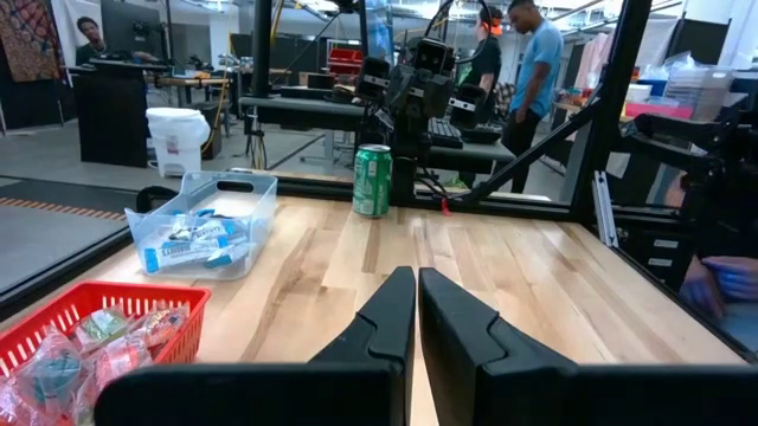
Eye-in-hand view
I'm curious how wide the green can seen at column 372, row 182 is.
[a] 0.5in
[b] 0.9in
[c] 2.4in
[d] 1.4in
[c]
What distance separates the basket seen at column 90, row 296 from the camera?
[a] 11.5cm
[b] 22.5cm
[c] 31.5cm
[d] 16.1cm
[c]
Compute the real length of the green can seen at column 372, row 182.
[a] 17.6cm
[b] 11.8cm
[b]
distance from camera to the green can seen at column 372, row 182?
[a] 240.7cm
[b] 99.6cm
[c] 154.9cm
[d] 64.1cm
[d]
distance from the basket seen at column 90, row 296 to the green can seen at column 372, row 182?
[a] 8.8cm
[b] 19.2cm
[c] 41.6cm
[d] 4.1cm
[c]
